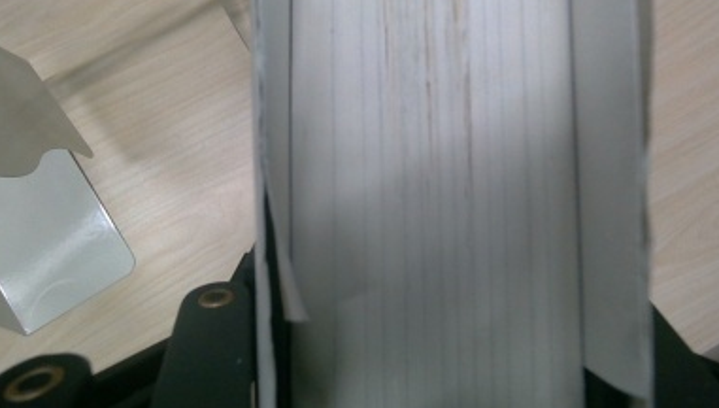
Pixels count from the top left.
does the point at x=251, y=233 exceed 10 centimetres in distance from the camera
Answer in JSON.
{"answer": true}
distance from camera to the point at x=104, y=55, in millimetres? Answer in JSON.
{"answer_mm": 267}
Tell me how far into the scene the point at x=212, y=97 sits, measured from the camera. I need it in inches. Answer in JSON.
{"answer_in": 10.7}
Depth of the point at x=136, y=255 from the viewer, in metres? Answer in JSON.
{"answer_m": 0.266}
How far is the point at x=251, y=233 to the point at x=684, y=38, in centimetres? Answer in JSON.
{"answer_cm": 33.4}
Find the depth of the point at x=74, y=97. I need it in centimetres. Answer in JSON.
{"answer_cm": 26.5}
